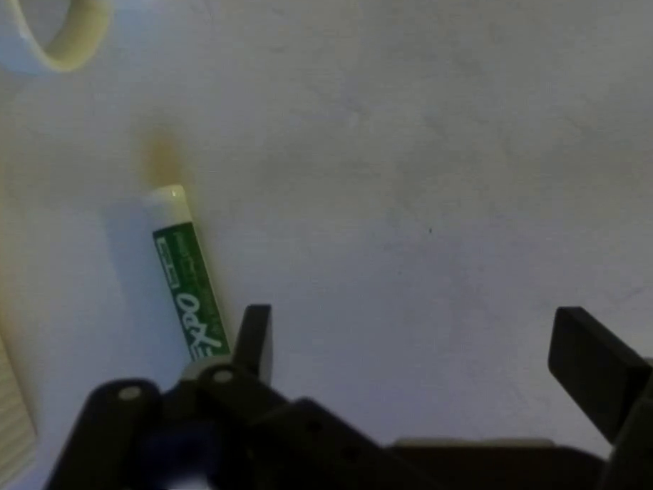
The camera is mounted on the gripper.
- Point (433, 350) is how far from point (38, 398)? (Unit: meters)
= 0.179
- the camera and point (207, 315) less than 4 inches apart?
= No
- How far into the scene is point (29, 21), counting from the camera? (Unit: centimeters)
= 23.1
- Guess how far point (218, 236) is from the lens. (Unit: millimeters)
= 229
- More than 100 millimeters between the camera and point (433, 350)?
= Yes
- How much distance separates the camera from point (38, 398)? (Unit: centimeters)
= 23.6
